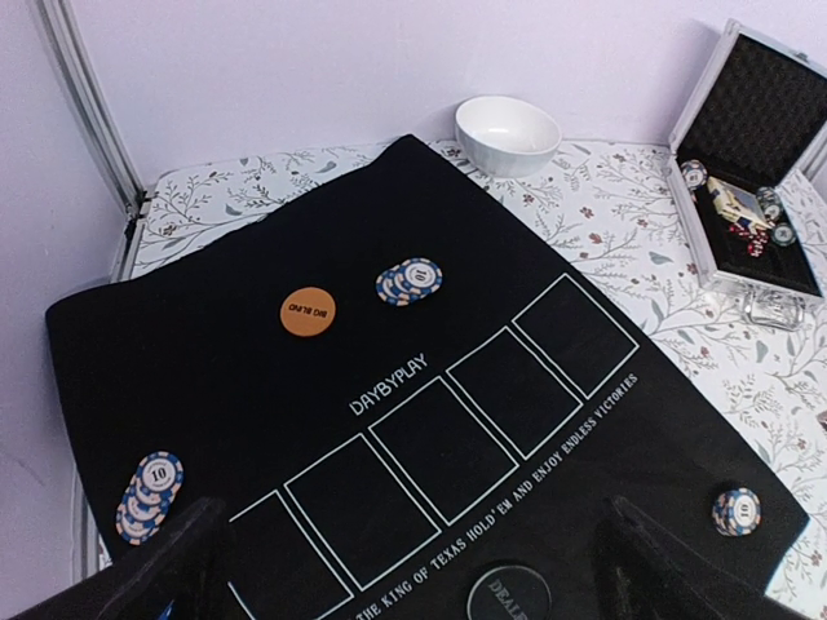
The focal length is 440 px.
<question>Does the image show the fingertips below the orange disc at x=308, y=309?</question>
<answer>yes</answer>
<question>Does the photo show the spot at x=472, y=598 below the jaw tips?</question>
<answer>yes</answer>
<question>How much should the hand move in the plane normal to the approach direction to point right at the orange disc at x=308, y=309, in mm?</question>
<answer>89 millimeters left / 78 millimeters down</answer>
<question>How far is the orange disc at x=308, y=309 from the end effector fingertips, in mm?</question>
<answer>roughly 298 millimeters</answer>
